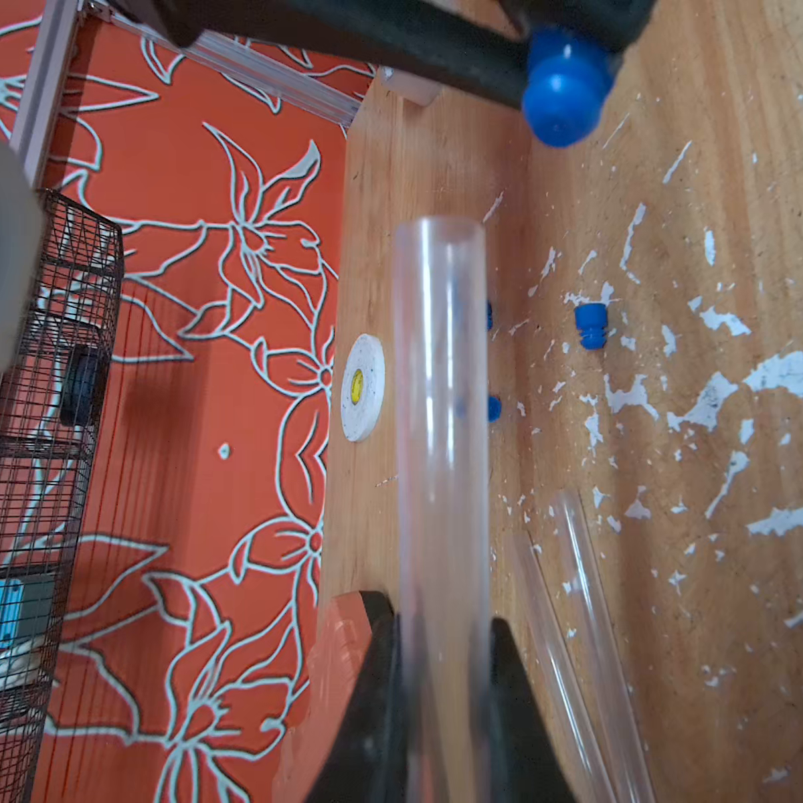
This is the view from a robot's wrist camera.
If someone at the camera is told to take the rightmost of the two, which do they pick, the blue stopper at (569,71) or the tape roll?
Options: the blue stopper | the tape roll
the blue stopper
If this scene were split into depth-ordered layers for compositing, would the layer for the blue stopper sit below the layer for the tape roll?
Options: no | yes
no
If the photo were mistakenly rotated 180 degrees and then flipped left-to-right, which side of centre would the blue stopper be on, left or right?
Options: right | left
right
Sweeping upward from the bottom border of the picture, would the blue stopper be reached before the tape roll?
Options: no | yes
no
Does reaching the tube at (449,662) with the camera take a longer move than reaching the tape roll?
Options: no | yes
no
